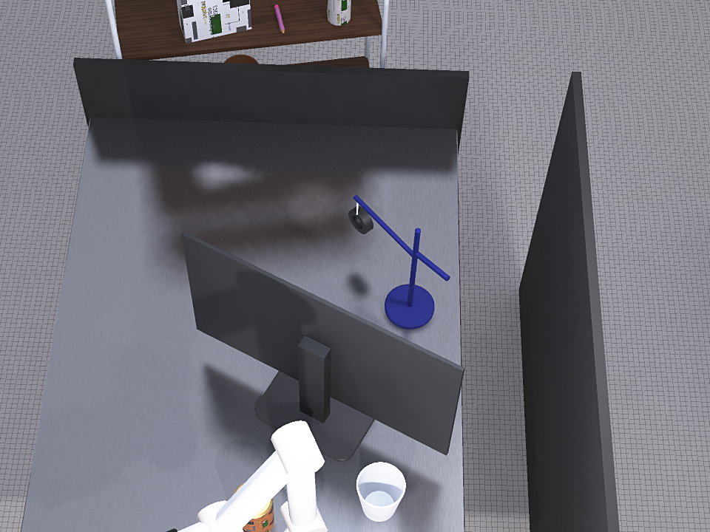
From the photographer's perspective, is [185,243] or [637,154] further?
[637,154]

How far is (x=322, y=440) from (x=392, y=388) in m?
0.264

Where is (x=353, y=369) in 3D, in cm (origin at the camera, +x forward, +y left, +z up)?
(242.9, 0.2, -18.9)

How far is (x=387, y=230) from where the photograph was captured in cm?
263.2

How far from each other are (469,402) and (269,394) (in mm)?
953

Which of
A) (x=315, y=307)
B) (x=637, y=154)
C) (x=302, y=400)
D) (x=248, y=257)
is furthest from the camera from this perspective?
(x=637, y=154)

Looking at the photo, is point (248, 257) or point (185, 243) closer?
point (185, 243)

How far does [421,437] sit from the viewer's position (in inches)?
98.73

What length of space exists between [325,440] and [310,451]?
520 mm

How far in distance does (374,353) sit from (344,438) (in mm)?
331

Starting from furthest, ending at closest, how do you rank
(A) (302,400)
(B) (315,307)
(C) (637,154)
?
1. (C) (637,154)
2. (A) (302,400)
3. (B) (315,307)

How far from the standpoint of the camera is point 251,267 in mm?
2324

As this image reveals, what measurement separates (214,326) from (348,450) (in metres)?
0.357

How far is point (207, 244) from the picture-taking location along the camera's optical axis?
7.703 ft

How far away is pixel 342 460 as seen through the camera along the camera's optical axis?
8.483 feet

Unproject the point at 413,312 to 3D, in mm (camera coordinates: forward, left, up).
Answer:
(2759, -121, -96)

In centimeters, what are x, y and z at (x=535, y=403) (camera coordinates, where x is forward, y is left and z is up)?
(326.3, -44.4, -33.7)

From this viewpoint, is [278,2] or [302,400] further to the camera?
[278,2]

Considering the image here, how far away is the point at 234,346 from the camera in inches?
103.19

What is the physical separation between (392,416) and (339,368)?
0.144 metres

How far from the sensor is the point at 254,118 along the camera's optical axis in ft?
9.909

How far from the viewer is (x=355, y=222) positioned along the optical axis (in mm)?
2750

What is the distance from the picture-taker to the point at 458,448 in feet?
8.570
